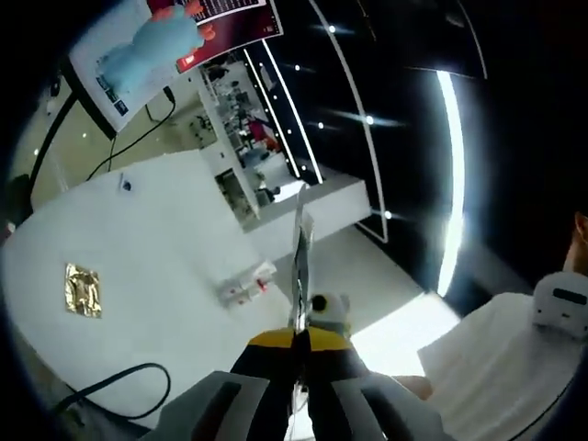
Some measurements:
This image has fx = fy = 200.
Between the white table near (x=155, y=239) and the spot at pixel (x=458, y=200), the more distant from the lens is the spot at pixel (x=458, y=200).
The spot at pixel (x=369, y=326) is at a depth of 2.47 meters.
In this photo, of the spot at pixel (x=213, y=111) and the spot at pixel (x=226, y=82), the more distant one is the spot at pixel (x=226, y=82).
The spot at pixel (x=366, y=348) and the spot at pixel (x=394, y=259) differ in depth, and the closer of them is the spot at pixel (x=366, y=348).
The Euclidean distance from the spot at pixel (x=394, y=259) to the white table near (x=155, y=239) measures 3.50 meters.
Along the camera's viewing axis, the spot at pixel (x=292, y=206) is 3.04 meters out.
